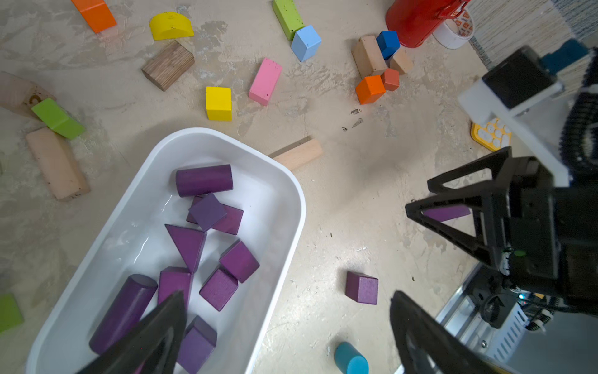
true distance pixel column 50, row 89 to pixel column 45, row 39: 6.2 centimetres
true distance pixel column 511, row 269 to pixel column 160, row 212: 34.5 centimetres
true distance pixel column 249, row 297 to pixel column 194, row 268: 7.3 centimetres
